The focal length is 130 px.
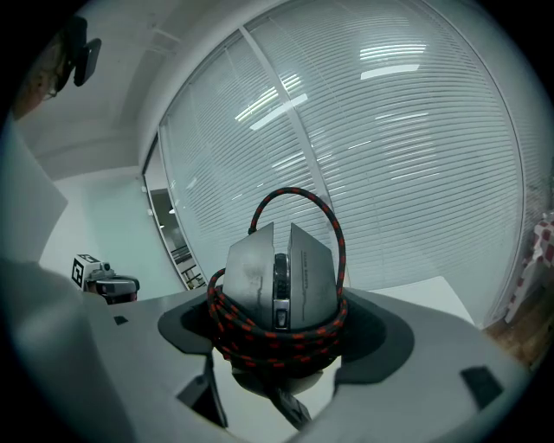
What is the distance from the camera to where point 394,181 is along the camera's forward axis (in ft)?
1.317

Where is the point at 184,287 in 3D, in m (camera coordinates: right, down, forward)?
(-1.625, 1.170, 1.856)

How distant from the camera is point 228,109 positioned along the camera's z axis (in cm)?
60.8

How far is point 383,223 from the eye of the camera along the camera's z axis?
0.457m

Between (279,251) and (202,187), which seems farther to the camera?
(202,187)

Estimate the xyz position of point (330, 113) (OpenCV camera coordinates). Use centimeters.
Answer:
(21.7, -44.4, 42.9)

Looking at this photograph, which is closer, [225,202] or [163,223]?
[225,202]

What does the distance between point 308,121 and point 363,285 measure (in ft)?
2.684

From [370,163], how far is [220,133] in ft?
2.699

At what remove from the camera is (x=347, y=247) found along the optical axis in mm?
545

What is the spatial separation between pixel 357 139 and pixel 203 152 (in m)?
0.911

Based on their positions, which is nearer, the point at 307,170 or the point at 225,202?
the point at 307,170

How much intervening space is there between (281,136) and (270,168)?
0.159 m

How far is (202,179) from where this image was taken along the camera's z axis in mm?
841

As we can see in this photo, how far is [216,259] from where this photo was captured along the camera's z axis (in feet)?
3.320

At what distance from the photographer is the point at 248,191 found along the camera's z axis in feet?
2.268

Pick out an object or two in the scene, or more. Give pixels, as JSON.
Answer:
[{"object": "grey mouse", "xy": [279, 281]}, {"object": "red-and-black braided cable", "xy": [260, 333]}]

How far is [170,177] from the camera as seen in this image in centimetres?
106.1
